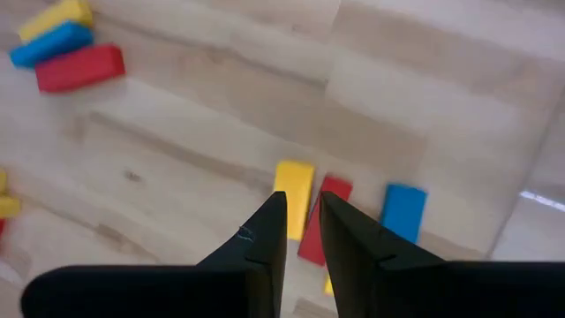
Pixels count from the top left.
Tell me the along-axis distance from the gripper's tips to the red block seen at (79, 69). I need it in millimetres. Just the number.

195

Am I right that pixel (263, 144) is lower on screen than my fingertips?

No

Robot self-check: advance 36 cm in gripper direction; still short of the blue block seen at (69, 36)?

No

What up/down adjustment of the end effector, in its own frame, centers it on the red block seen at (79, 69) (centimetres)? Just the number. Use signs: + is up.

3.8

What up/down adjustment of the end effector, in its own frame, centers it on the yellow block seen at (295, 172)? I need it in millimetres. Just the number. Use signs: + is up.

-37

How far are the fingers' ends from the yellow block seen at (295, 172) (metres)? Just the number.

0.121

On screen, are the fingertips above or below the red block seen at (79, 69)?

Below

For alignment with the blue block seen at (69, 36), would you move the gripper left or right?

left

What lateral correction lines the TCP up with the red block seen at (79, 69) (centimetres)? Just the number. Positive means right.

-20.9

